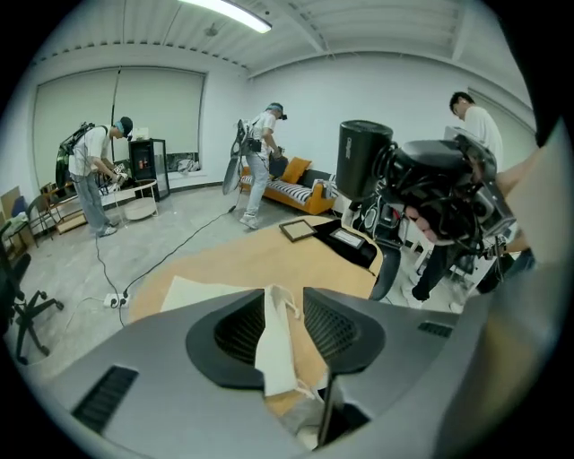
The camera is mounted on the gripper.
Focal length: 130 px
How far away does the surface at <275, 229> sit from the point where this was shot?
It's 0.58 meters away.

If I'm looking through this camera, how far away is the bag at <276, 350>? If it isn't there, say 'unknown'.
About 0.19 meters.

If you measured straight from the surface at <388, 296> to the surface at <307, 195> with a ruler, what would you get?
Estimated: 1.30 meters.

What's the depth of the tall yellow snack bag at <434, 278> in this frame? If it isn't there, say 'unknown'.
unknown

